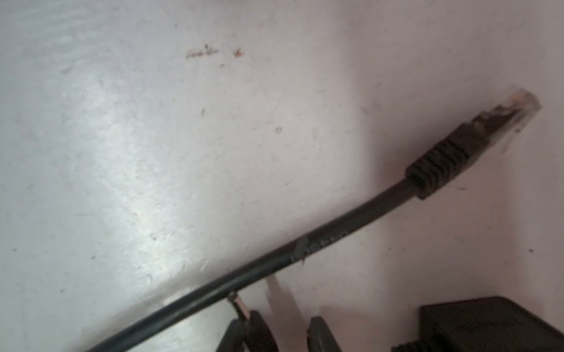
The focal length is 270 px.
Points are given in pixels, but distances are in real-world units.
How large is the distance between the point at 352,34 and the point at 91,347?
136 mm

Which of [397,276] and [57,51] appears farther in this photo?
[397,276]

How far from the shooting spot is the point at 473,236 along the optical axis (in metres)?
0.10

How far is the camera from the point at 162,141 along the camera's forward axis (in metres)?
0.09

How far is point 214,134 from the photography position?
0.284ft

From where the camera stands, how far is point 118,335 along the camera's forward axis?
0.09 m

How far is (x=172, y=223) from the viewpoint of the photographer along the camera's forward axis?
9.0cm

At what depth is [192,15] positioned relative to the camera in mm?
82

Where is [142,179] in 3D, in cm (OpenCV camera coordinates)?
(-4.7, 0.1, 8.7)

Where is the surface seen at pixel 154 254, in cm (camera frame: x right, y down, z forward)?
(-4.5, 2.6, 9.0)

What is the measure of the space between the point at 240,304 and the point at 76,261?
0.190 feet

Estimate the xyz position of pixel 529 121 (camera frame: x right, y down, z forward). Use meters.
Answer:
(0.085, -0.018, 0.095)

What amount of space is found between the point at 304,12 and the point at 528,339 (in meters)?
0.12

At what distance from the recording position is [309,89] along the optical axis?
0.287 ft

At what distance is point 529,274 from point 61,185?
0.17 metres

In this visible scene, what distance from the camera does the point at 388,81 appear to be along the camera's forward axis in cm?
8.9

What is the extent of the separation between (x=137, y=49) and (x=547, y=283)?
0.17m

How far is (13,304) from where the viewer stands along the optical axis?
8.8 centimetres

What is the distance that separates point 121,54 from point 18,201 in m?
0.06
